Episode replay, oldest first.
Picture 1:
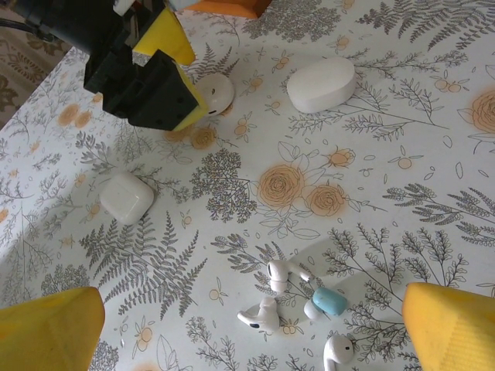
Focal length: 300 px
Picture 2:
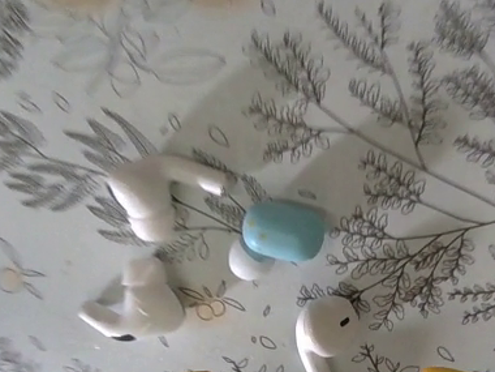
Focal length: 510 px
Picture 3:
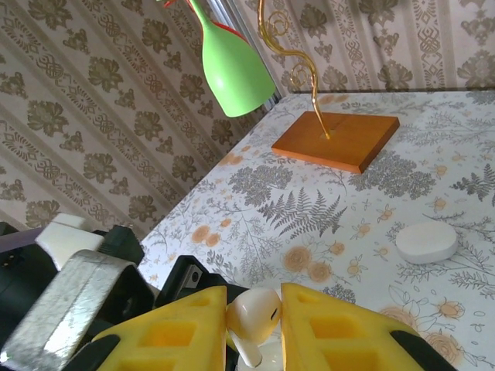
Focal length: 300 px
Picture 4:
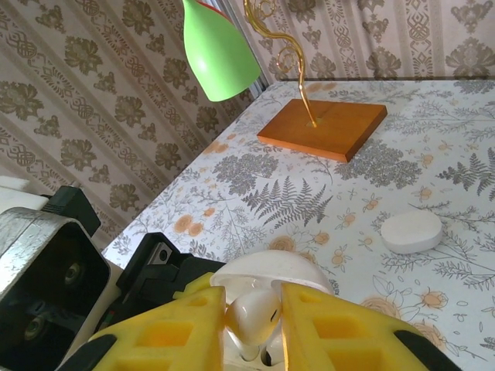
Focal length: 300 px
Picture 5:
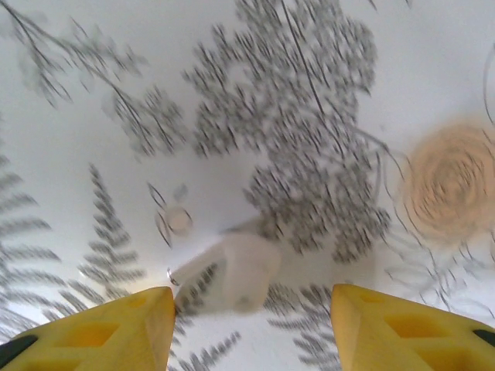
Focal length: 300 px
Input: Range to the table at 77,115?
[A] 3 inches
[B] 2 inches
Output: [A] 3 inches
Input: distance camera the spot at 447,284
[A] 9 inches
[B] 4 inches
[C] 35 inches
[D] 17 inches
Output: [B] 4 inches
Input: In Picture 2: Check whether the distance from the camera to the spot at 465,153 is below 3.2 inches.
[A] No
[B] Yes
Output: [A] No
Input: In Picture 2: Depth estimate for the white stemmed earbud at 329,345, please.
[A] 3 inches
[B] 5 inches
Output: [B] 5 inches
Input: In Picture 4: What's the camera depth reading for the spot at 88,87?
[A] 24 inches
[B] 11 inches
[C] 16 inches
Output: [A] 24 inches
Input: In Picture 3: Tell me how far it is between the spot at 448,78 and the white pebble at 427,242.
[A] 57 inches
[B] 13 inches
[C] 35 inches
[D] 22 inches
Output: [B] 13 inches
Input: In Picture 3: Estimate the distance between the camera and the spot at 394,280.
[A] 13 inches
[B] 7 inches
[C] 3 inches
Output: [A] 13 inches
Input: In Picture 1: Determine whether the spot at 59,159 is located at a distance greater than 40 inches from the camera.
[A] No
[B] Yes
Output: [A] No
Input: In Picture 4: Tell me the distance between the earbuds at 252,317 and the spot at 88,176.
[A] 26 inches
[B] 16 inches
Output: [A] 26 inches
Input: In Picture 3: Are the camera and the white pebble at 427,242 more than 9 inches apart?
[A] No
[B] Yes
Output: [B] Yes
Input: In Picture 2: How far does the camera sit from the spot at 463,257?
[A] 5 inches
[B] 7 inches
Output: [A] 5 inches
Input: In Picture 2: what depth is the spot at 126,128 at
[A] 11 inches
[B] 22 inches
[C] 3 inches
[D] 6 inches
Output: [D] 6 inches
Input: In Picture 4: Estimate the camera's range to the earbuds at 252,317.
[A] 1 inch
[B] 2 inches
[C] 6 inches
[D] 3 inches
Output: [D] 3 inches
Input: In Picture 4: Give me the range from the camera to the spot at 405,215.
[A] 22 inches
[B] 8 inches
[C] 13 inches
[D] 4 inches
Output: [C] 13 inches
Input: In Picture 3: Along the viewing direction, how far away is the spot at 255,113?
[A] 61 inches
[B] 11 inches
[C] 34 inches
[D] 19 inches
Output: [C] 34 inches
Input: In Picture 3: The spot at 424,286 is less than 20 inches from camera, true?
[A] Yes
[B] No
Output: [A] Yes
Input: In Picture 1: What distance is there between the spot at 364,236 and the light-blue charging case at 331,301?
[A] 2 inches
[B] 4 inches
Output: [A] 2 inches
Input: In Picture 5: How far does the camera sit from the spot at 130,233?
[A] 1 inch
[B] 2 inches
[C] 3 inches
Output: [C] 3 inches
